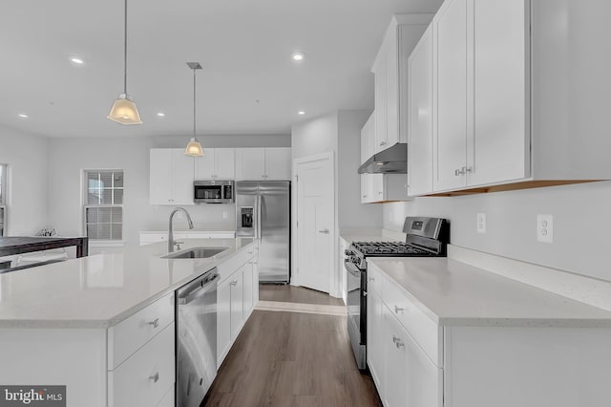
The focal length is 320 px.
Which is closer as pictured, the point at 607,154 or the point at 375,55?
the point at 607,154

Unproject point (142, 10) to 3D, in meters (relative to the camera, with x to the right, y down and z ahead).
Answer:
(-1.18, -1.40, 2.33)

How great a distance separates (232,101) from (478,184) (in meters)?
3.66

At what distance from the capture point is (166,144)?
6176 millimetres

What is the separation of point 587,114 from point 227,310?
7.70 feet

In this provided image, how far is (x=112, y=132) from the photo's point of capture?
19.4 feet

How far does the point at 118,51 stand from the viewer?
2.94 meters

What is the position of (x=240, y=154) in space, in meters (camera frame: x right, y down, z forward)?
(-1.14, -0.86, 5.62)

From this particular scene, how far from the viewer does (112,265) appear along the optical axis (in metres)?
1.92

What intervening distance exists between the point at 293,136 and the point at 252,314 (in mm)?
2937

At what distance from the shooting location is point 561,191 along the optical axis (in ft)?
4.09

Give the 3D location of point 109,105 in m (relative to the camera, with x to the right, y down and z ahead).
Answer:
(-2.72, -1.36, 4.45)

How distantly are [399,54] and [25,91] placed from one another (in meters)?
4.37

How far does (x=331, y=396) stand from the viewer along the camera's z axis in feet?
6.87

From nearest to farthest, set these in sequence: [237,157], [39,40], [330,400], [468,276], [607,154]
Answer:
[607,154], [468,276], [330,400], [39,40], [237,157]

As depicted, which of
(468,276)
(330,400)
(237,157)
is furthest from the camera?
(237,157)

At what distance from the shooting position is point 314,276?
490 centimetres

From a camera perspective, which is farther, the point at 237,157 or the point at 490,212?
the point at 237,157

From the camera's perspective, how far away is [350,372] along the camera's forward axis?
2.42 m

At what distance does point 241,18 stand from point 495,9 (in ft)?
6.14

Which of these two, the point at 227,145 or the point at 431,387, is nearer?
the point at 431,387

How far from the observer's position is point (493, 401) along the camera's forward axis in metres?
1.04

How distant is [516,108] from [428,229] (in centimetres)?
149
